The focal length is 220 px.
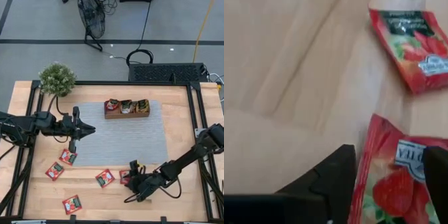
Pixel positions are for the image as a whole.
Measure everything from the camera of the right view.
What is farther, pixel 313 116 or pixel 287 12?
pixel 287 12

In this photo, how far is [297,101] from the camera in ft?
0.398

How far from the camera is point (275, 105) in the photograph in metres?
0.118

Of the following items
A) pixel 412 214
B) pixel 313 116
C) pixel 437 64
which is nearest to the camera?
pixel 412 214

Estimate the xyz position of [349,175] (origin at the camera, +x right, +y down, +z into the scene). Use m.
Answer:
(0.006, 0.026, 0.087)

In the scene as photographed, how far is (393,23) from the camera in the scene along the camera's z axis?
155 millimetres

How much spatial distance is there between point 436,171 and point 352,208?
0.136ft

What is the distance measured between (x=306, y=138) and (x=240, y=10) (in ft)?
0.298

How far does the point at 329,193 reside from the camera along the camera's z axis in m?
0.061

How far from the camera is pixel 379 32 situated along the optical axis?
0.492 feet

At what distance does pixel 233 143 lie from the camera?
108 millimetres

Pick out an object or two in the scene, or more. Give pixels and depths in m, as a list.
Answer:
- red packet [403,185]: 0.102 m

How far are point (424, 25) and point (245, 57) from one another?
13.0 centimetres

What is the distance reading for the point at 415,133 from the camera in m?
0.124

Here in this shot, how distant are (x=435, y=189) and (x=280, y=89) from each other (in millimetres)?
92

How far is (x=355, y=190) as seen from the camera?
102 millimetres

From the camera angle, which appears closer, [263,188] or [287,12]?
[263,188]

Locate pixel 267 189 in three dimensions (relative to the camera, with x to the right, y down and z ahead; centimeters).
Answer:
(-3.0, 3.4, 10.1)
